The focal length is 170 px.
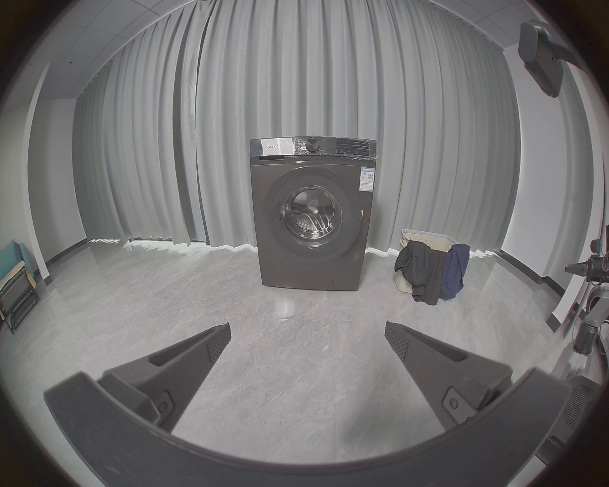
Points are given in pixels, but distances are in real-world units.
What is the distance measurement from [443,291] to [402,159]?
1.025 meters

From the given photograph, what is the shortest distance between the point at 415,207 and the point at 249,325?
61.71 inches

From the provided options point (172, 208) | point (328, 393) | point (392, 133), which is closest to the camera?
point (328, 393)

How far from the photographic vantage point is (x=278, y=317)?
0.801 meters

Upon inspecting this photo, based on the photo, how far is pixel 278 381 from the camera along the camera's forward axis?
19.73 inches

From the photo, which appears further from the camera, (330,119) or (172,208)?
(172,208)

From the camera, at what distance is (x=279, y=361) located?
1.904 ft

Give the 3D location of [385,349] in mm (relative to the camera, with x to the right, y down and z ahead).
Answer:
(360, 471, 605)

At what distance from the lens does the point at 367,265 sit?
1286mm

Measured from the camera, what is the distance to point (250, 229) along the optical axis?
147.0 centimetres

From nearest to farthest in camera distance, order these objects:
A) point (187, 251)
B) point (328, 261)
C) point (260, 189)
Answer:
point (260, 189) < point (328, 261) < point (187, 251)

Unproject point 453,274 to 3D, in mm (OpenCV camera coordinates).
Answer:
(875, 183, 752)

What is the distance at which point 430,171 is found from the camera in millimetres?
1150

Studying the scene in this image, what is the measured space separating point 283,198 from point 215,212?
0.991 meters

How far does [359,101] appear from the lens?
1.011 m

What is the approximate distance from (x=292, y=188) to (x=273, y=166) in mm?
137

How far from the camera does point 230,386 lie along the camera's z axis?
0.461 metres

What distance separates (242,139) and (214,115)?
14.36 inches

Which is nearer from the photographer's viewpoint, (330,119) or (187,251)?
(330,119)

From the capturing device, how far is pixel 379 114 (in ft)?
3.292

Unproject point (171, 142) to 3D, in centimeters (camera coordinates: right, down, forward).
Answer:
(-118.0, -89.9, 106.7)

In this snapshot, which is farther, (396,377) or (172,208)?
(172,208)

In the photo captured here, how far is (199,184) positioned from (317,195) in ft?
3.951
